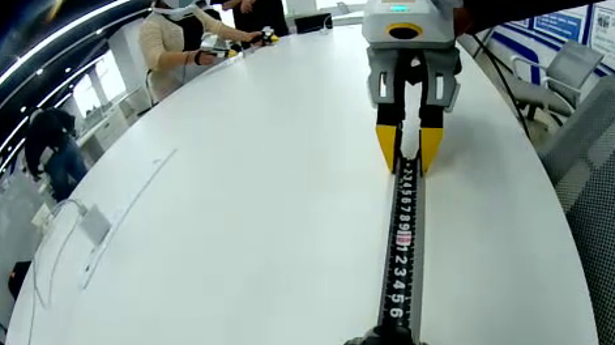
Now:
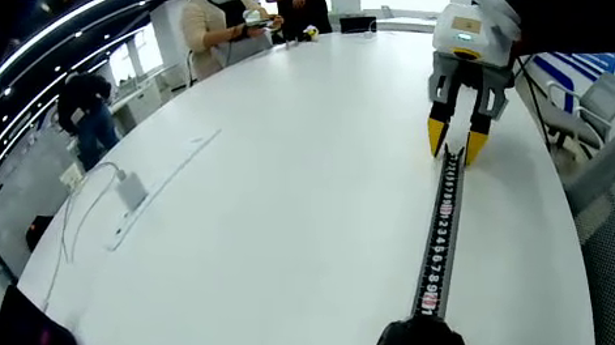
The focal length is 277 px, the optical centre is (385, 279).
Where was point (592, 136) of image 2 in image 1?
[562, 105]
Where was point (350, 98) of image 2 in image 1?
[308, 96]
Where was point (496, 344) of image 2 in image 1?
[486, 333]
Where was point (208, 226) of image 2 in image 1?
[174, 249]
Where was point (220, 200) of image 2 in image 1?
[184, 220]
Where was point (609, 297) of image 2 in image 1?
[601, 265]
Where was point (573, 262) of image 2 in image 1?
[559, 235]
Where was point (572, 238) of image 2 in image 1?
[555, 210]
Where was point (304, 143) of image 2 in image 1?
[263, 148]
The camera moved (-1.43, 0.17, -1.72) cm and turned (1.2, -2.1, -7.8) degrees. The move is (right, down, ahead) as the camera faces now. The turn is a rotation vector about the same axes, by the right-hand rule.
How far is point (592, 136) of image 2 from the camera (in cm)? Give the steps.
Same point in image 1: (562, 105)
Lens distortion: too large to triangulate
Estimated depth ≈ 123.9 cm
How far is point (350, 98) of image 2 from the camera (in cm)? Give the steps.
Same point in image 1: (308, 96)
Lens distortion: too large to triangulate
Estimated depth ≈ 44.8 cm
